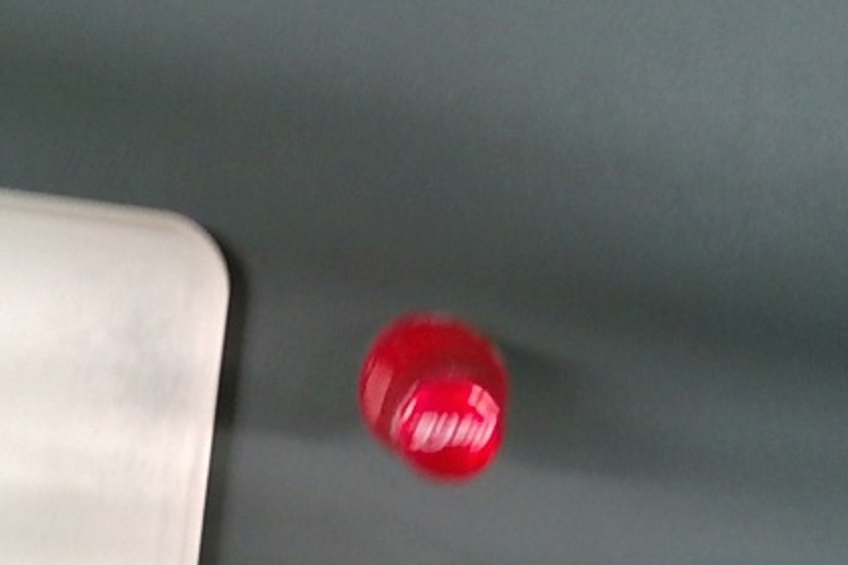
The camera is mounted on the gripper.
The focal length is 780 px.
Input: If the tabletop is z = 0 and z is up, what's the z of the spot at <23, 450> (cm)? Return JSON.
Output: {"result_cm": 0.0}
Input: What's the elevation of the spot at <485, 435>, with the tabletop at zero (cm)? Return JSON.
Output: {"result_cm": 18.1}
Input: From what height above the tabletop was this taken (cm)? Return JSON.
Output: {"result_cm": 37.4}
